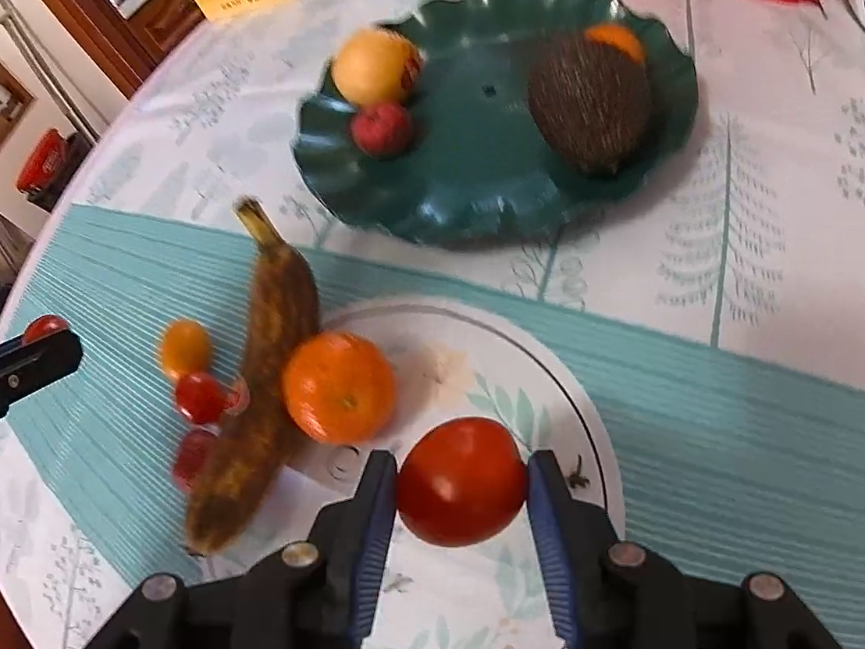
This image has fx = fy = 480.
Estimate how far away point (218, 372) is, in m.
0.242
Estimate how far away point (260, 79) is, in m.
0.364
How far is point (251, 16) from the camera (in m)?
0.454
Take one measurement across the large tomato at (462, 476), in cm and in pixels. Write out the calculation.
True size ≈ 3.5 cm
Opposite edges: (462, 417), (462, 547)
Apparent size = 547 − 417 = 130 px
